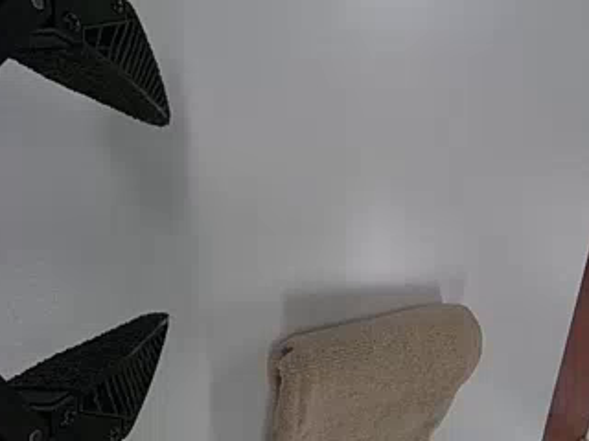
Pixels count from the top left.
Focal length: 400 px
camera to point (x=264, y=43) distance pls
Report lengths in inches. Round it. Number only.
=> 8
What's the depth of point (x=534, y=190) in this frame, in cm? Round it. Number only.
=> 35
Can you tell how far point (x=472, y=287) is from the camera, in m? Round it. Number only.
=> 0.35
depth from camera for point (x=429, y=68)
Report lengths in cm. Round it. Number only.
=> 26
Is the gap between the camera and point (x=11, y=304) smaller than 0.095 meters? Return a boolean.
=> false
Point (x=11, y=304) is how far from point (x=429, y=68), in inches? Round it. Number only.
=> 11
